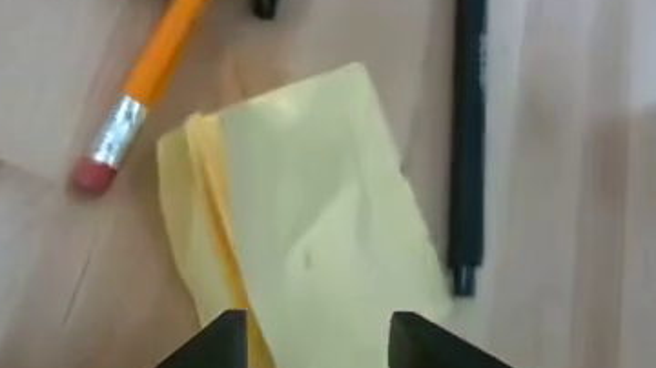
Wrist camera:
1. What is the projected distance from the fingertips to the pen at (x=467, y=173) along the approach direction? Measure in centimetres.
7.9cm
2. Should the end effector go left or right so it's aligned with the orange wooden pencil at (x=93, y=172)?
left
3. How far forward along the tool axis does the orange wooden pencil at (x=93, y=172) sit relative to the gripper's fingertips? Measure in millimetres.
16mm
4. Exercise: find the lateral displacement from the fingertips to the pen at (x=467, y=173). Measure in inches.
right: 2.0in
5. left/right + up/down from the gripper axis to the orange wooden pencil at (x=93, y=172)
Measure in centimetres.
left: 4.4cm, up: 2.7cm
